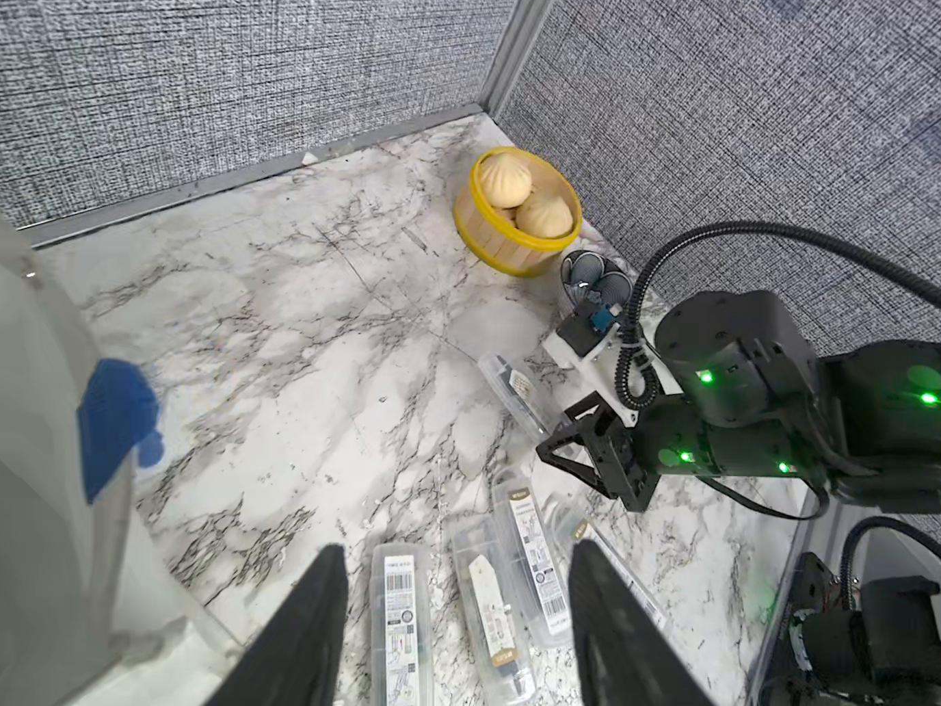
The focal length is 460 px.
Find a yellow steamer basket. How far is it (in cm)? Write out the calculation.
Location: (520, 254)
Edge pixels: (471, 170), (559, 252)
Span in the image = √((559 − 471)² + (252 − 170)²) = 120 px
Physical span ≈ 14.6 cm
Depth = focal length × physical span ÷ span in the image = 460 × 14.6 ÷ 120 = 56.0 cm
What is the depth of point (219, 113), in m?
0.491
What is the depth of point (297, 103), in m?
0.553
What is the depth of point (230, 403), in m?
0.387
